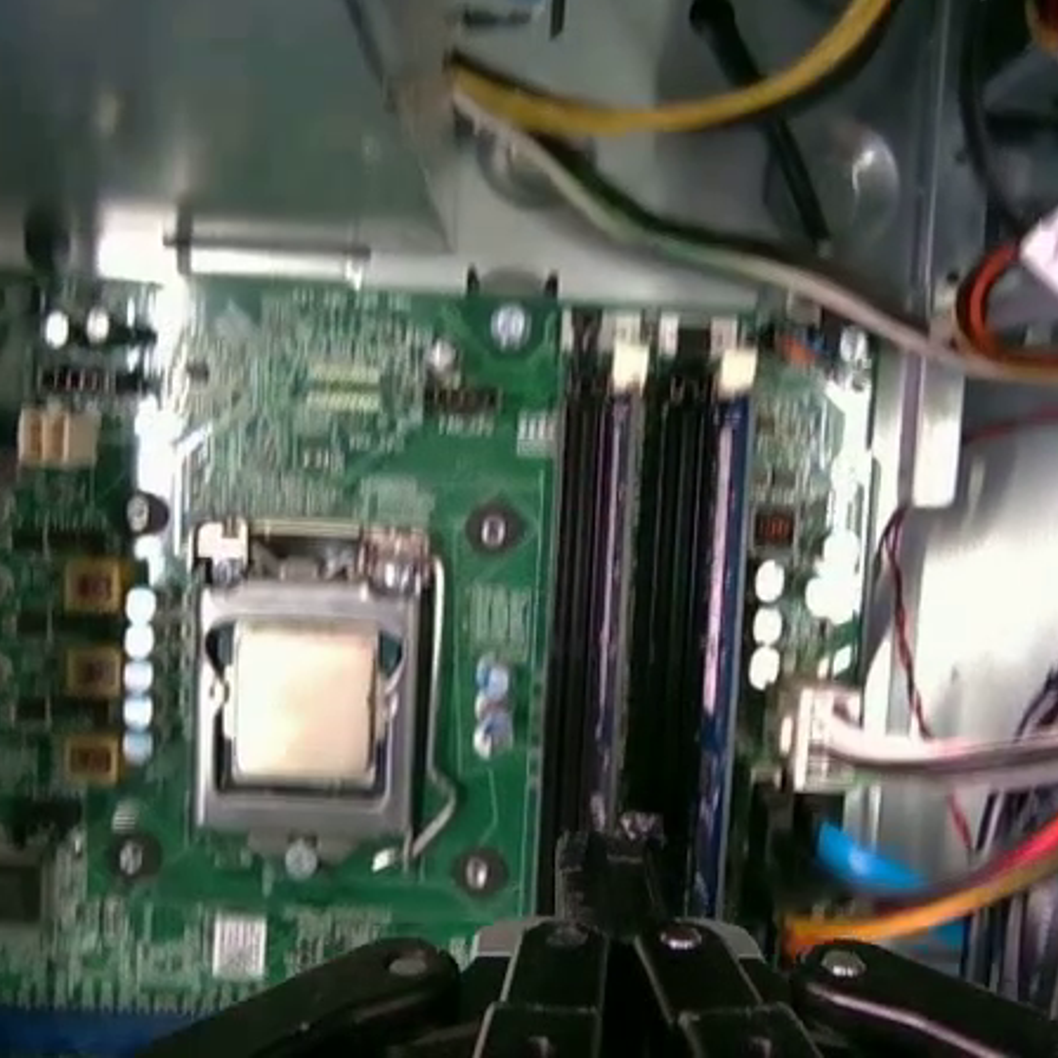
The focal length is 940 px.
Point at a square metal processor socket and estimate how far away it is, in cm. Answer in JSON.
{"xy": [305, 704], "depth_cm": 19.6}
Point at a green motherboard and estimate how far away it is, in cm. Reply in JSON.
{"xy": [364, 395], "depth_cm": 19.8}
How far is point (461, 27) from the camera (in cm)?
20.0
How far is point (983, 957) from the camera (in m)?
0.16
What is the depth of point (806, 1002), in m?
0.09
